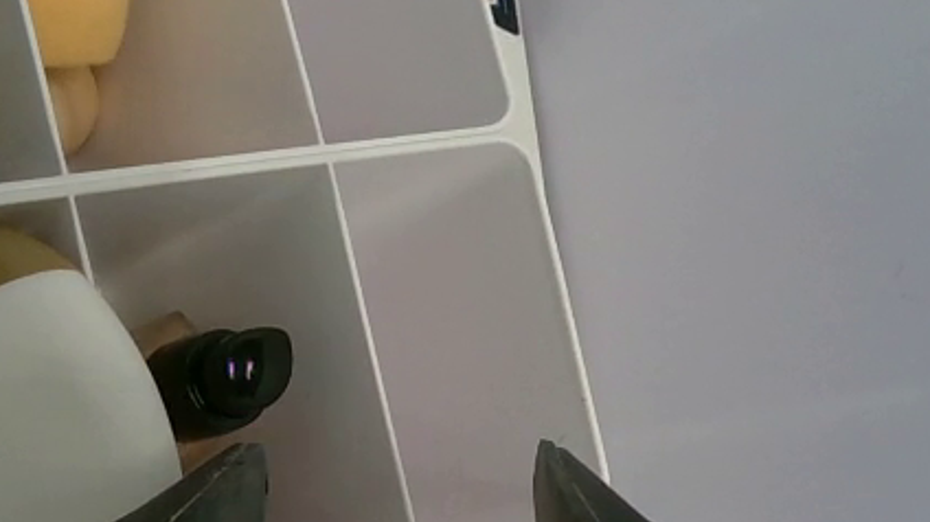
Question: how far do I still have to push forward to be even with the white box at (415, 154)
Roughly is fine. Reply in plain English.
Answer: Looks like 83 mm.

